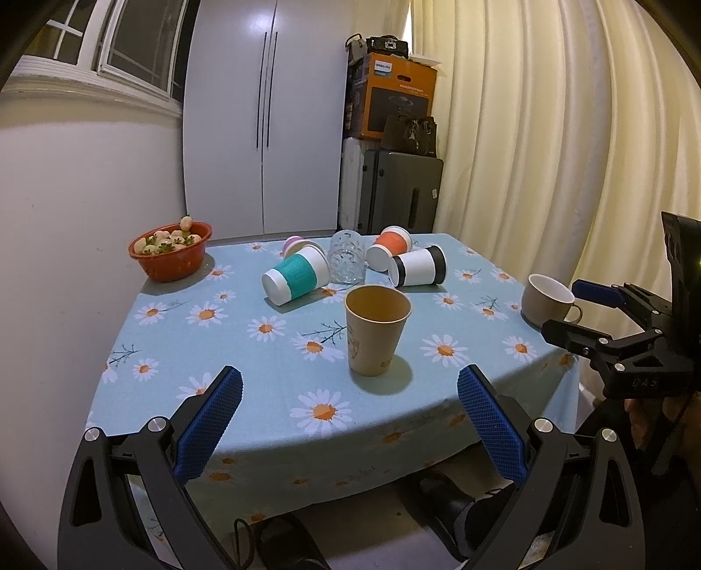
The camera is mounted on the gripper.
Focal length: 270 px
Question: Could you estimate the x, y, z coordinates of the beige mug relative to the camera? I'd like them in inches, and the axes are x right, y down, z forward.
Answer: 12.6, 0.5, 14.1

